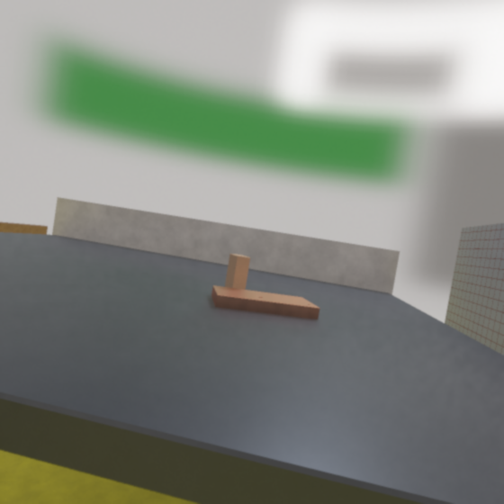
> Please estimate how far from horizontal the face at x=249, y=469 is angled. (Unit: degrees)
90
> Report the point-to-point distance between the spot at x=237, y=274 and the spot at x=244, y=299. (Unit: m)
0.09
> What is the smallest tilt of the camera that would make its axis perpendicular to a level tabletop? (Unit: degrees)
88
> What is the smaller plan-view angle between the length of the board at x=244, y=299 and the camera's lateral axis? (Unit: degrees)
11
